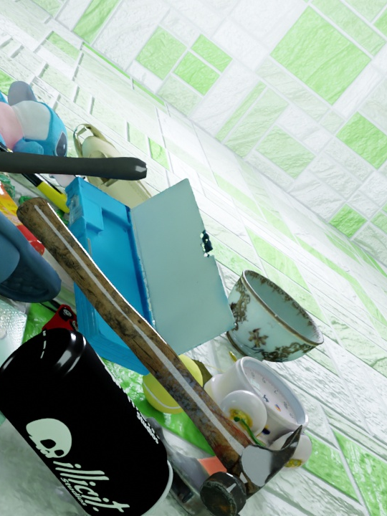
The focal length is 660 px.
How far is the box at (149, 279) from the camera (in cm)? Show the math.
Edges: (147, 200), (147, 372)
Actual size ≈ 18.6 cm
Apparent size = 372 - 200 = 172 px
Depth = focal length * actual size / apparent size = 660 * 18.6 / 172 = 71.4 cm
